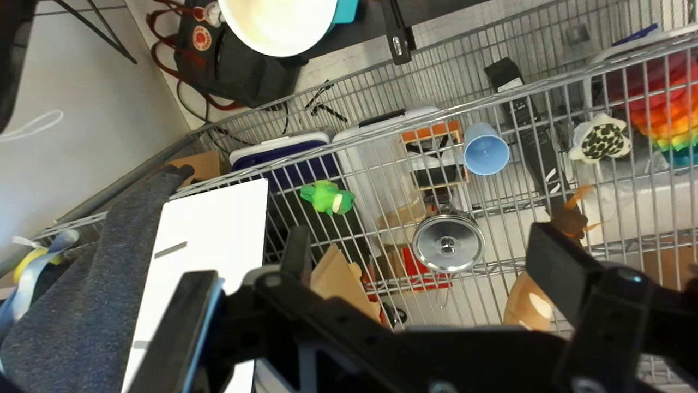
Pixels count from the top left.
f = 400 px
the lid at (433, 246) width (real) (mm) = 101
Euclidean distance the pot at (452, 211) to the lid at (433, 246) (mm) = 59
